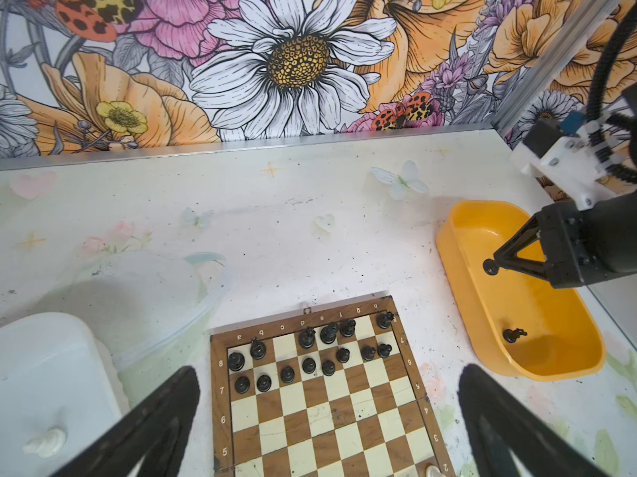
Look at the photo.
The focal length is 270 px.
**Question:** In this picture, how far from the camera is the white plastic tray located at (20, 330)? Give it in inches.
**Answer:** 10.4 in

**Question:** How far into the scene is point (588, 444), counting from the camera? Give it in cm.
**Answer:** 33.7 cm

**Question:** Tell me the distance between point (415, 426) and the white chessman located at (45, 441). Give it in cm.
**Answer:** 36.4 cm

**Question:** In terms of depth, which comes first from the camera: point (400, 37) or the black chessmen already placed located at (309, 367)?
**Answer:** the black chessmen already placed located at (309, 367)

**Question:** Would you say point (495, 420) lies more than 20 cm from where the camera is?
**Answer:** no

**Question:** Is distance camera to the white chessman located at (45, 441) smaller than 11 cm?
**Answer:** no

